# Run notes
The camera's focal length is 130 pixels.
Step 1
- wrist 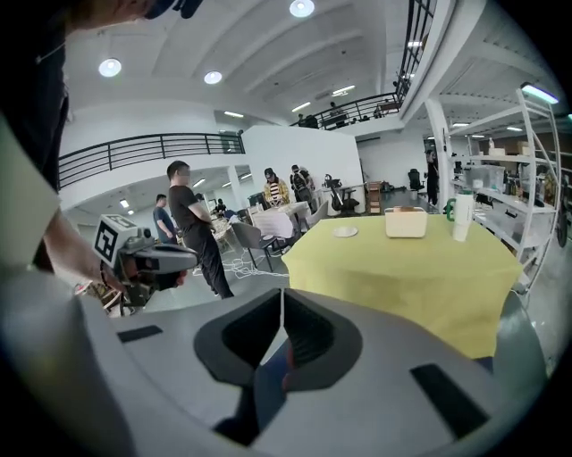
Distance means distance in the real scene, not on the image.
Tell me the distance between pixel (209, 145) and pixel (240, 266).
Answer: roughly 453 cm
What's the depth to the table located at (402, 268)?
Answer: roughly 40 cm
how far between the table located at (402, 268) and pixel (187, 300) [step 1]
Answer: roughly 251 cm
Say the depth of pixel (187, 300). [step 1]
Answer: roughly 164 cm
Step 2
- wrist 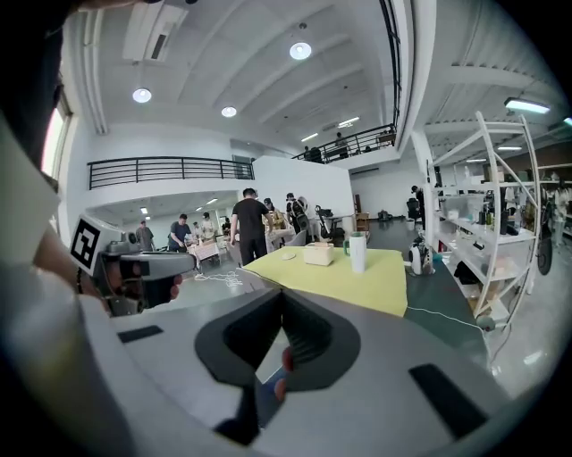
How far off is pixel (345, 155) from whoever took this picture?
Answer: roughly 547 cm
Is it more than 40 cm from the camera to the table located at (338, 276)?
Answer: yes
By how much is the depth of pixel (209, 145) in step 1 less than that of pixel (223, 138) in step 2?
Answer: 92 cm
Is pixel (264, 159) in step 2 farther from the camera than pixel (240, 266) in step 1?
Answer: yes
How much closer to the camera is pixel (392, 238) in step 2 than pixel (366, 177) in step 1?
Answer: 228 cm
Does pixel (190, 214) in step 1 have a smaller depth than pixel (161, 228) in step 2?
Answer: yes
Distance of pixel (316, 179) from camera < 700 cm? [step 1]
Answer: yes
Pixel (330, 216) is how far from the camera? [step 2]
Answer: roughly 380 cm
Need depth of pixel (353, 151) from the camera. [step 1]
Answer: roughly 320 cm
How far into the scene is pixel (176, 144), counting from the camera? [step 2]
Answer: roughly 362 cm
